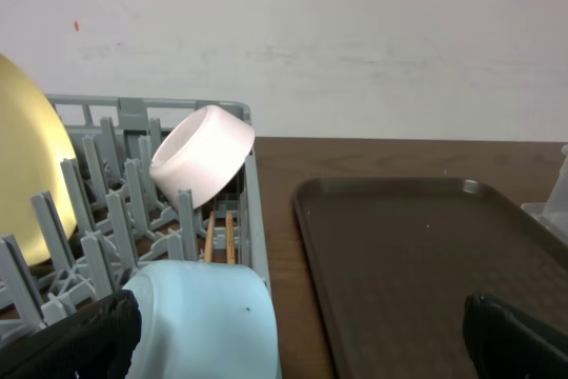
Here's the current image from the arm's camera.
**Rotating the image by a half turn, which half holds the yellow plate seen at (15, 141), left or right?**
Right.

**To spot the yellow plate seen at (15, 141) near the beginning of an edge-to-edge sweep of the photo, should the sweep begin at the left or right edge?**
Left.

